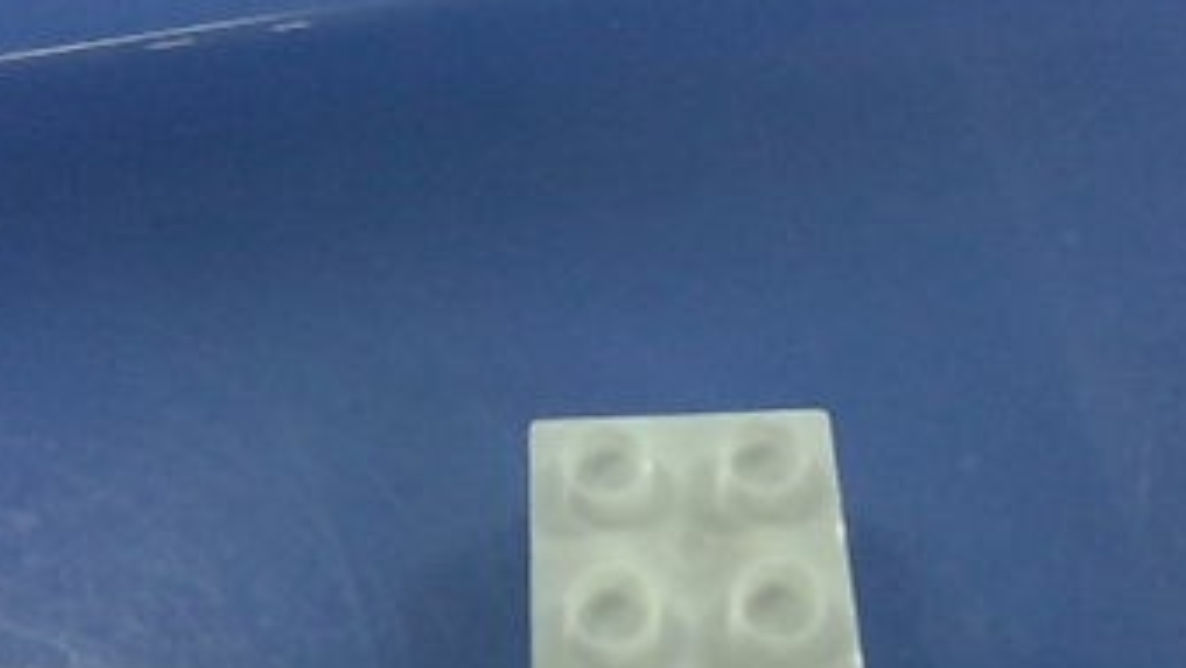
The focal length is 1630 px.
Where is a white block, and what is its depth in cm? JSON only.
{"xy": [687, 547], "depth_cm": 16.6}
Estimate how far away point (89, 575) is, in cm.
18.6
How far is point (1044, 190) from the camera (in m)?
0.21
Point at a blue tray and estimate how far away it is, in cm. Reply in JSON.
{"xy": [57, 222], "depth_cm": 21.4}
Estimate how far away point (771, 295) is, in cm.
20.7
